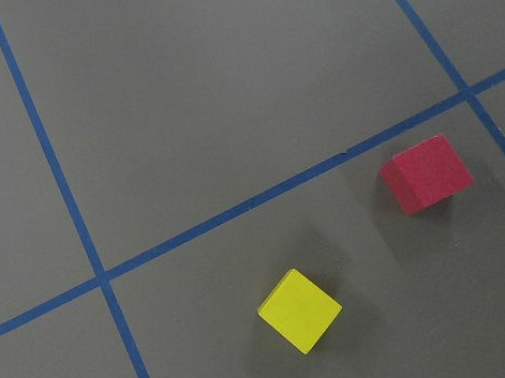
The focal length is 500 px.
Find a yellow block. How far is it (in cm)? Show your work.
Pixel: (297, 307)
Endpoints: (272, 290), (324, 330)
Apparent size = √((324 − 272)² + (330 − 290)²) = 66 px
Actual size ≈ 5.1 cm
Depth = focal length × actual size / apparent size = 500 × 5.1 / 66 = 38.6 cm
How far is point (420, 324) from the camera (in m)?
0.444
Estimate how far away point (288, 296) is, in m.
0.416
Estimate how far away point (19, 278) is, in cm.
49.9
